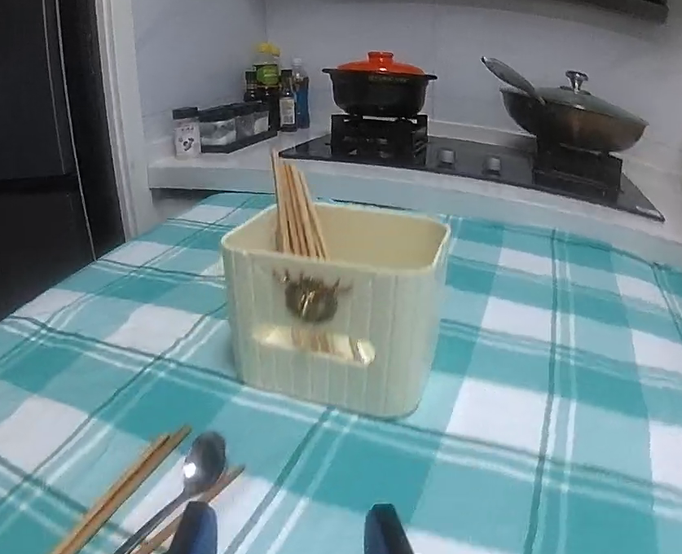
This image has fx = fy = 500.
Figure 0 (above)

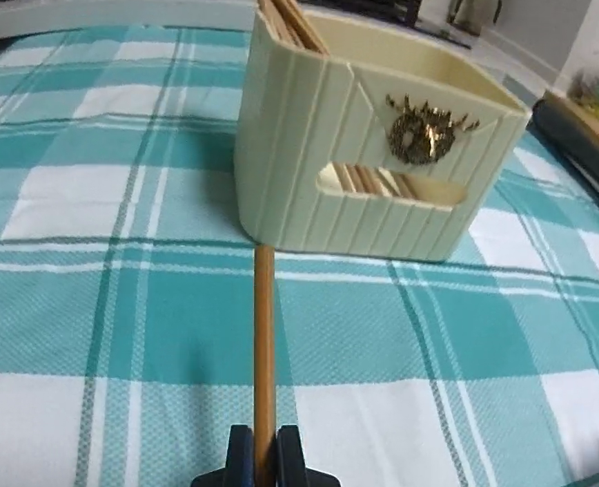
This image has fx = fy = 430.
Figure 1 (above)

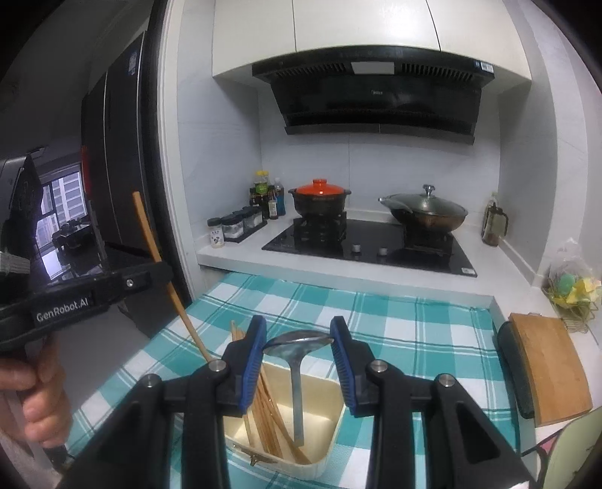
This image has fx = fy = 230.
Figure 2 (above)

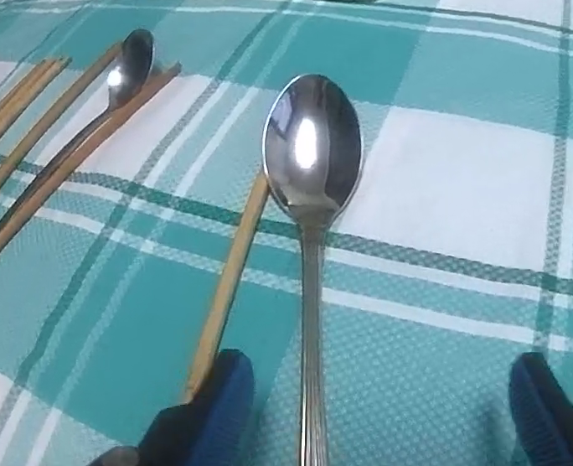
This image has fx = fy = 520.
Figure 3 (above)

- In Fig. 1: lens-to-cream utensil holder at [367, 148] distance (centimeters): 21.9
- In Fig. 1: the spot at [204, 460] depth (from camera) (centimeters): 15.6
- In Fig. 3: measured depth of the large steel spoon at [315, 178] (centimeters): 19.1
